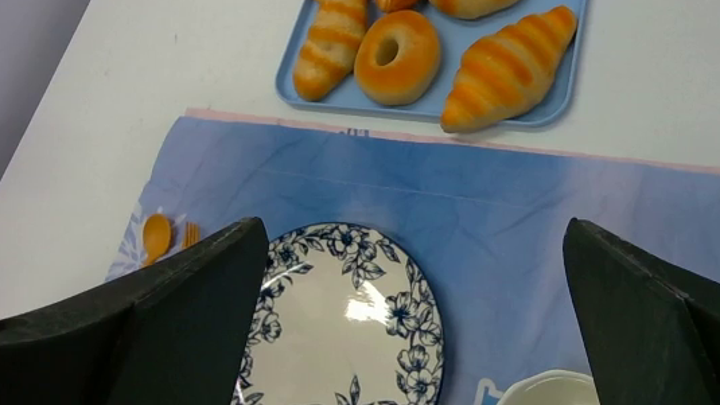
Are both of these false from the camera's view: 'the croissant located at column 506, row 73 is left of the gripper' and 'the gripper is right of the croissant'? yes
If the croissant is the target, which direction of camera turn would correct the aim, right or left? right
